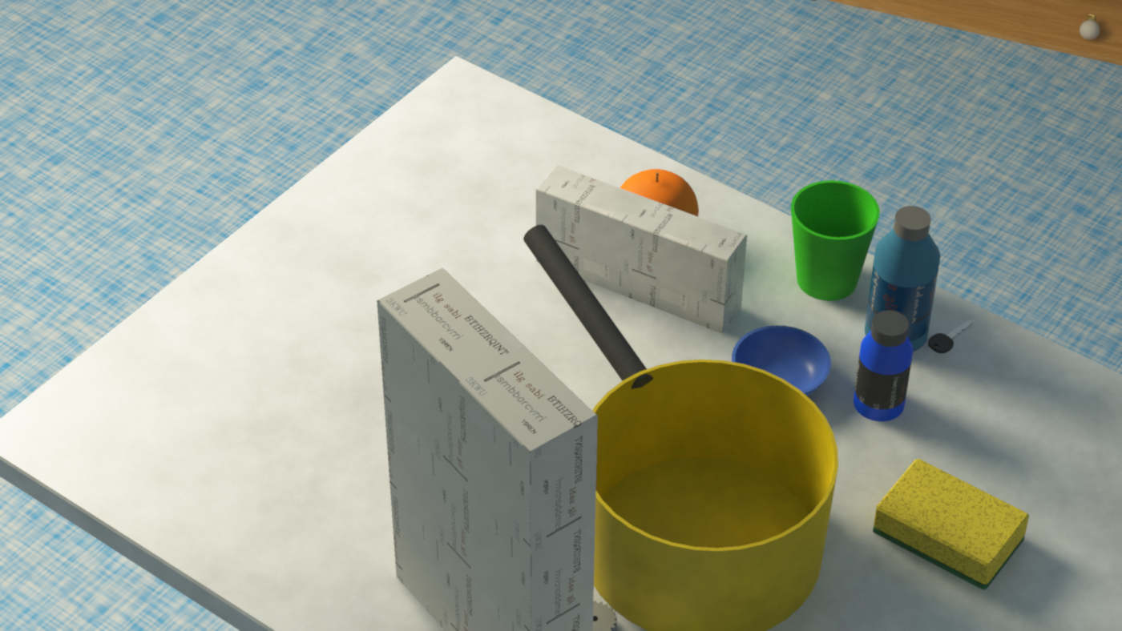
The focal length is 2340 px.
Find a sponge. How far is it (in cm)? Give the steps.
Location: (950, 524)
Opposite edges: (889, 490), (1011, 555)
Span in the image = √((1011 − 889)² + (555 − 490)²) = 138 px
Real span ≈ 11.0 cm
Distance = focal length × real span / span in the image = 2340 × 11.0 / 138 = 186.5 cm
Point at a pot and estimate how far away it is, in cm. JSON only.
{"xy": [700, 482], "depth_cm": 193.8}
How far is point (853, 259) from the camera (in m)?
2.058
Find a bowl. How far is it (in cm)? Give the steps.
Location: (785, 355)
Opposite edges: (745, 335), (828, 373)
Span in the image = √((828 − 745)² + (373 − 335)²) = 91 px
Real span ≈ 8.0 cm
Distance = focal length × real span / span in the image = 2340 × 8.0 / 91 = 205.7 cm
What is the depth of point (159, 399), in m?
2.008
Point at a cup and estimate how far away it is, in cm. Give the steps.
Location: (832, 237)
Opposite edges: (835, 180), (835, 299)
Span in the image = 299 − 180 = 119 px
Real span ≈ 10.6 cm
Distance = focal length × real span / span in the image = 2340 × 10.6 / 119 = 208.4 cm
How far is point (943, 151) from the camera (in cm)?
335.5
